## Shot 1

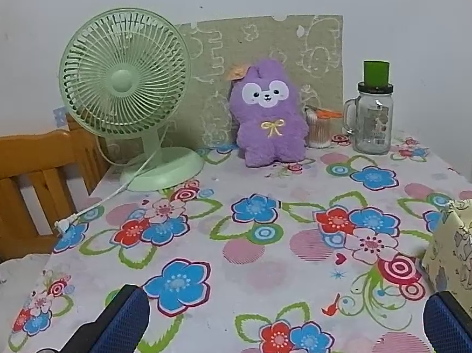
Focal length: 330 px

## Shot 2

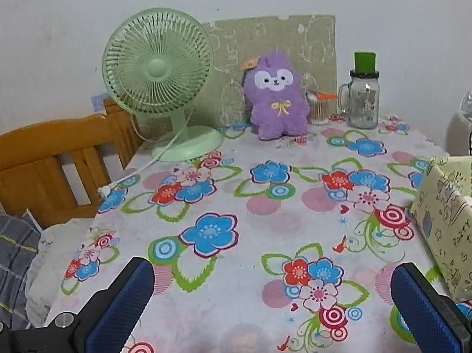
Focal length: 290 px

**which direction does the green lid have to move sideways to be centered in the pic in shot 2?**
Left.

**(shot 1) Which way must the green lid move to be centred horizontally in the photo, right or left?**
Left.

